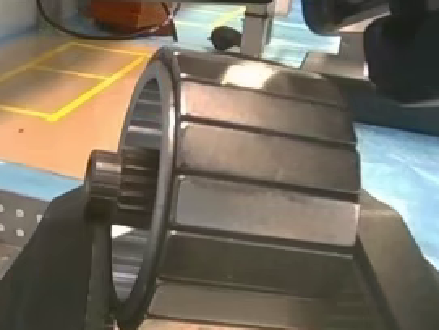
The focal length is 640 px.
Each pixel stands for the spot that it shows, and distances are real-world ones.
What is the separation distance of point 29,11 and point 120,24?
0.462 feet

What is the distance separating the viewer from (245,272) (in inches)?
2.86

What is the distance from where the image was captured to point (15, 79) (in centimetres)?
71.3

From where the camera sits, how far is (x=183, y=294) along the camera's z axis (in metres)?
0.073

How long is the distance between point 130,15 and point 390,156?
496mm

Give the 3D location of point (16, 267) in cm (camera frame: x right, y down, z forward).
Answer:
(-2.4, 1.2, 7.3)

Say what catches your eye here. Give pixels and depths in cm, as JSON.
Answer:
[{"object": "metal roller", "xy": [237, 212], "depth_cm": 7.1}]

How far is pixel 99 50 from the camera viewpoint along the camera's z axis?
865mm

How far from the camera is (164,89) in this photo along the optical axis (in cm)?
7.8

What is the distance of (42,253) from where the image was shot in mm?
74

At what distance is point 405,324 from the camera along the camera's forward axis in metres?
0.068

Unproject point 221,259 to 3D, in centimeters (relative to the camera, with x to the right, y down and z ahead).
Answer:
(0.0, 1.1, 7.1)

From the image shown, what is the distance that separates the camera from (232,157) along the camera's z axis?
0.072m

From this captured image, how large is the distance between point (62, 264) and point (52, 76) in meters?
0.698
